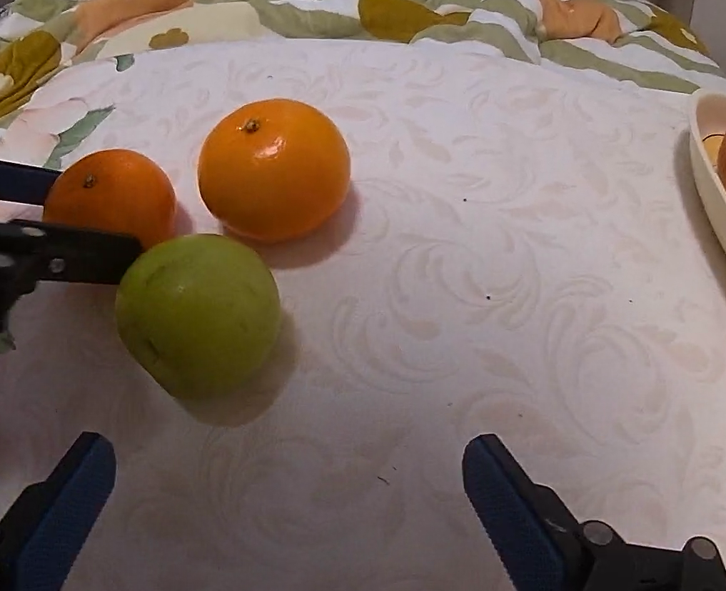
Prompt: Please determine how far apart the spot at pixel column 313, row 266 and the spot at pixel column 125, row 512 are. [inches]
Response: 5 inches

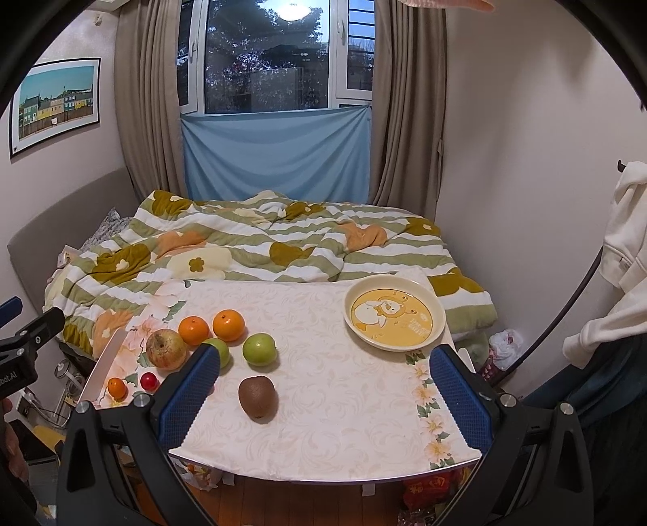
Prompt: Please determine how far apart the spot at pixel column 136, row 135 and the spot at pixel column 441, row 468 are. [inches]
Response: 83 inches

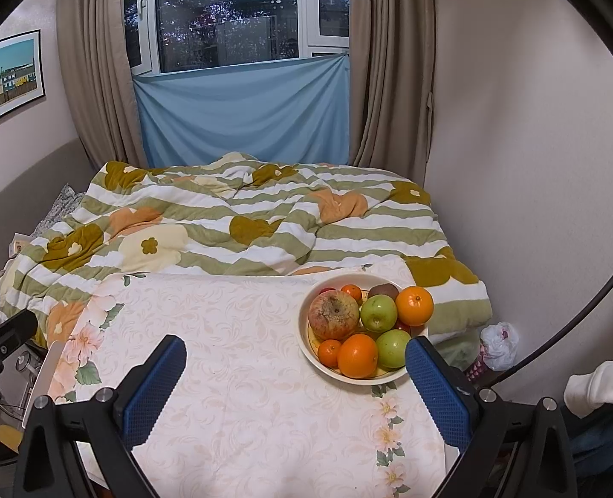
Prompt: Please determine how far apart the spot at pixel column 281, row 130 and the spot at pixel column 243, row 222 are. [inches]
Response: 34 inches

